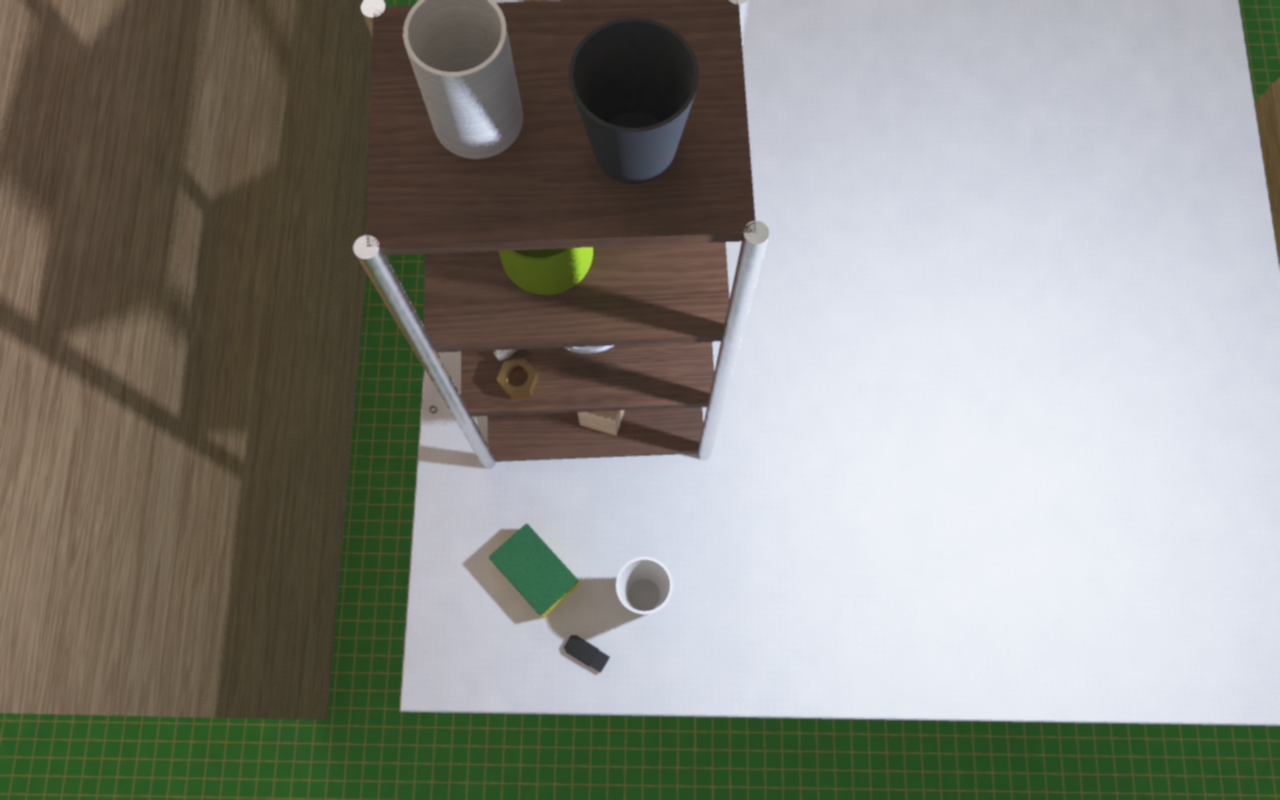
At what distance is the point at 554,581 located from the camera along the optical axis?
1.40m

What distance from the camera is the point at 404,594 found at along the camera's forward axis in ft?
7.74

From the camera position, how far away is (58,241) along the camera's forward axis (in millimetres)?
1218

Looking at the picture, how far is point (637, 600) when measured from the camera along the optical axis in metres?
1.42

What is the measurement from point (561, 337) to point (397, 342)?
5.089 ft

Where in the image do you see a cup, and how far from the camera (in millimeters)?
(634, 93), 822 millimeters

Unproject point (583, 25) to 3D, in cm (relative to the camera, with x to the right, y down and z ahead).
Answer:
(-4.3, -28.7, 86.7)

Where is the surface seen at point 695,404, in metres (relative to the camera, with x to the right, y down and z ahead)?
(0.061, 0.005, 1.253)

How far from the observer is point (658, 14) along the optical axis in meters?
0.87

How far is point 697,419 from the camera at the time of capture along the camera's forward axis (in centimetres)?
147.8

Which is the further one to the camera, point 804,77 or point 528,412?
point 804,77

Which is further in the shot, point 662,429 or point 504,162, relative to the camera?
point 662,429

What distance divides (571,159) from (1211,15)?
4.197 feet

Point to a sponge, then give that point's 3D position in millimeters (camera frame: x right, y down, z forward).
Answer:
(534, 570), at (-131, 211, 1400)

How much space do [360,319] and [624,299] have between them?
158.9cm

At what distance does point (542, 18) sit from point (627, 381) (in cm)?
47.9

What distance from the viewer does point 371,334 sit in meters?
2.52

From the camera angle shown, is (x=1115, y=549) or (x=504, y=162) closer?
(x=504, y=162)

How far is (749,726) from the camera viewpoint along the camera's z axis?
2284 millimetres
